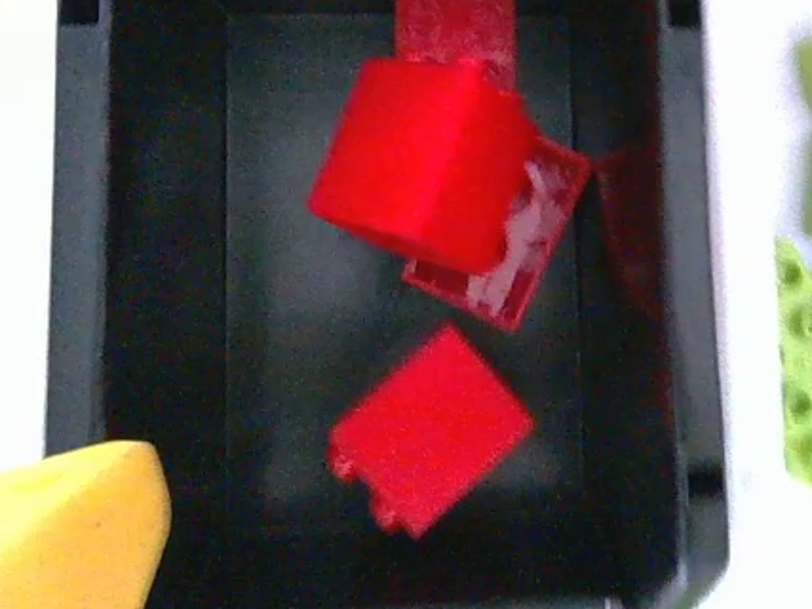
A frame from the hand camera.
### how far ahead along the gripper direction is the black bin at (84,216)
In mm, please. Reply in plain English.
The approach depth from the fingertips to the black bin at (84,216) is about 48 mm.

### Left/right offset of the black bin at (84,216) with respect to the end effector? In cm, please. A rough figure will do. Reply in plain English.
Taken left-right from the claw, the black bin at (84,216) is located 7 cm left.

